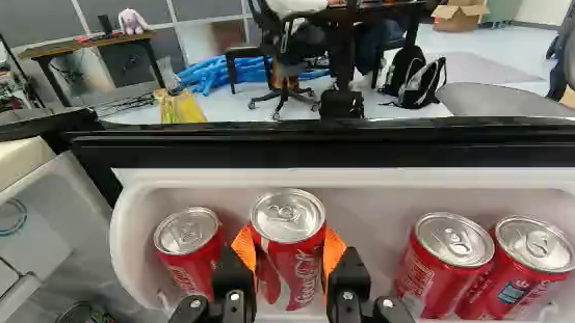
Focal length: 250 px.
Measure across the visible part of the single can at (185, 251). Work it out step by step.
Actual size ≈ 7.3 cm
Endpoints: (178, 288), (195, 207)
Size in pixels = sqrt((195 - 178)^2 + (288 - 207)^2) = 83 px
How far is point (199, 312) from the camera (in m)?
0.120
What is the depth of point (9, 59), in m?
2.039
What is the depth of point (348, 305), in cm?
12.3
